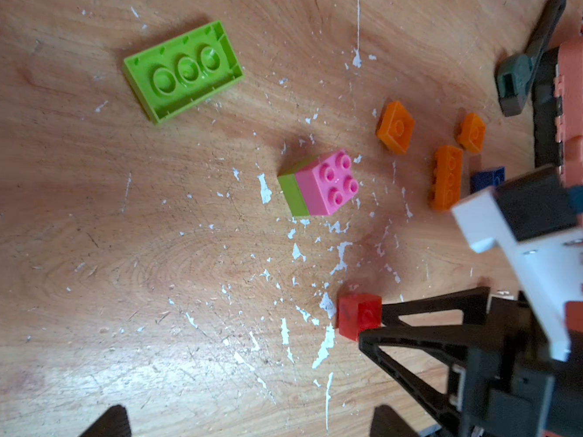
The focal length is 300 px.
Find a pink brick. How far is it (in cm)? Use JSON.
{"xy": [327, 183], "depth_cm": 19.1}
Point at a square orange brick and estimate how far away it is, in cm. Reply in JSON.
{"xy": [394, 133], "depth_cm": 26.5}
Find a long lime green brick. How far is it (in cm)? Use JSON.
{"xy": [175, 74], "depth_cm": 16.6}
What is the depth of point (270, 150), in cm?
21.3
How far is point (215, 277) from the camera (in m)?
0.200
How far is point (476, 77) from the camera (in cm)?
35.2
